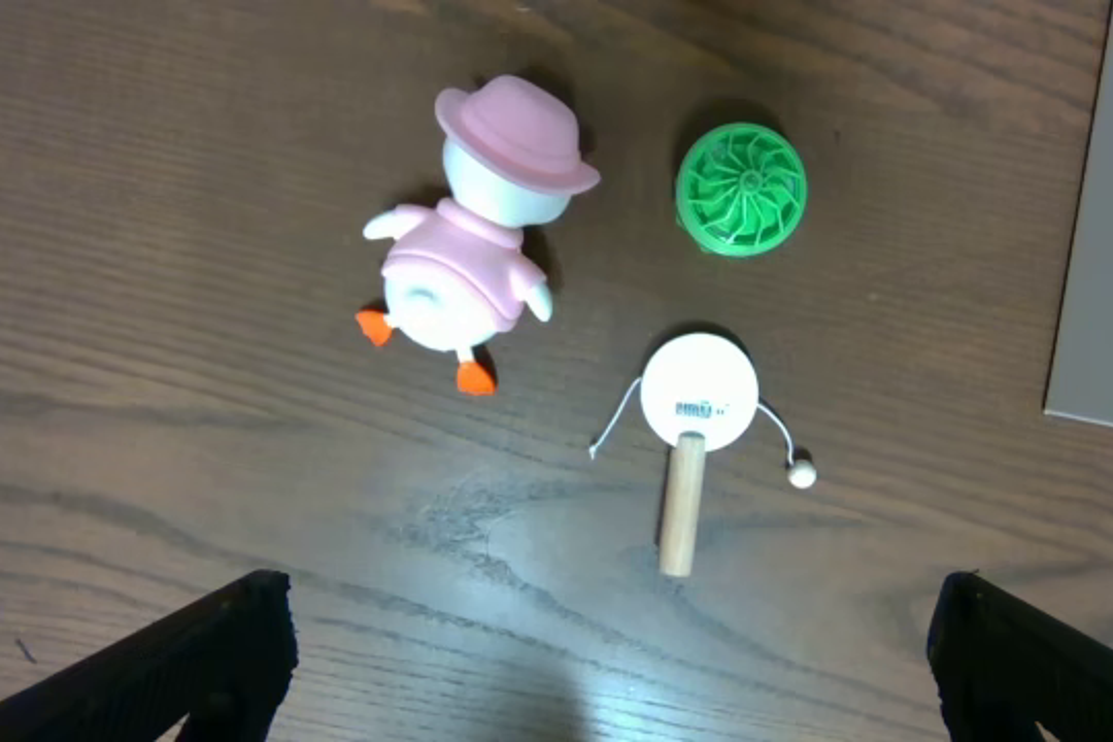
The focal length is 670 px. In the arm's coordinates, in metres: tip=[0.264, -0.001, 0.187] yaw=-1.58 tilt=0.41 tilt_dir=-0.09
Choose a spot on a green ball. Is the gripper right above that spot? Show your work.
Green ball: at (743, 186)
Spot straight below the gripper: (584, 427)
Error right in the picture ≈ 0.059 m
Error up in the picture ≈ 0.098 m
Picture right, in the arm's axes = (cos(yaw), sin(yaw)) = (cos(-1.58), sin(-1.58)) = (-0.009, -1.000)
Picture up, in the arm's axes = (-sin(yaw), cos(yaw)) = (1.000, -0.009)
Move = error right · picture right + error up · picture up = 0.059 · (-0.009, -1.000) + 0.098 · (1.000, -0.009) = (0.097, -0.060) m
New position = tip + move = (0.264, -0.001) + (0.097, -0.060) = (0.361, -0.061) m
Length of the move = √(0.097² + (-0.060)²) = 0.114 m
Lined up (within 0.02 m)? 0.114 ≥ 0.02, so no
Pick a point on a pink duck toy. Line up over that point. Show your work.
Pink duck toy: at (462, 285)
Spot straight below the gripper: (584, 427)
Error right in the picture ≈ -0.045 m
Error up in the picture ≈ 0.058 m
Picture right, in the arm's axes = (cos(yaw), sin(yaw)) = (cos(-1.58), sin(-1.58)) = (-0.009, -1.000)
Picture up, in the arm's axes = (-sin(yaw), cos(yaw)) = (1.000, -0.009)
Move = error right · picture right + error up · picture up = -0.045 · (-0.009, -1.000) + 0.058 · (1.000, -0.009) = (0.058, 0.044) m
New position = tip + move = (0.264, -0.001) + (0.058, 0.044) = (0.322, 0.043) m
Length of the move = √(0.058² + 0.044²) = 0.073 m
Already lined up (within 0.02 m)? 0.073 ≥ 0.02, so no
